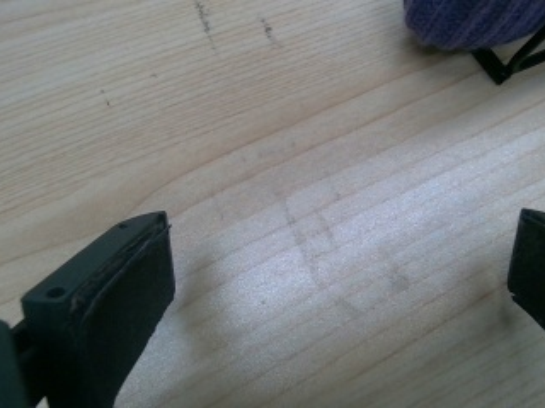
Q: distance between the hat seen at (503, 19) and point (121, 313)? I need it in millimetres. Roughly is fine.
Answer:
127 mm.
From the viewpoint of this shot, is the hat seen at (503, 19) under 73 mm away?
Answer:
No.
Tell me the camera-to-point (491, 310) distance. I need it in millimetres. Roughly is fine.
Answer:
101 mm.
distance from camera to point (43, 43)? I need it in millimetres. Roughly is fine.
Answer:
151 mm.
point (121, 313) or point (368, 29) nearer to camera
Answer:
Point (121, 313).
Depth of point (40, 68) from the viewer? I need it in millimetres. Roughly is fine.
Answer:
147 mm.
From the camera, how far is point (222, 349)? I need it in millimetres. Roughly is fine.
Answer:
107 mm.
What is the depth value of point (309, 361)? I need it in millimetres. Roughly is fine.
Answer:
103 mm.
